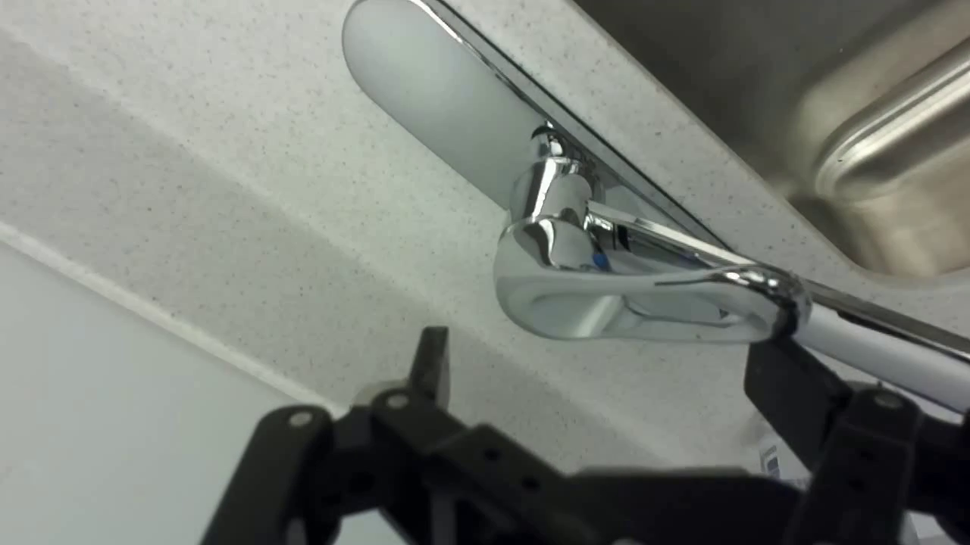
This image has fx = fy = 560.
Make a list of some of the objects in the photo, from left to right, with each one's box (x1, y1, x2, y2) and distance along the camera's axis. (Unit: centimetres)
- chrome faucet: [494, 127, 970, 413], 21.9 cm
- stainless steel sink: [574, 0, 970, 277], 37.6 cm

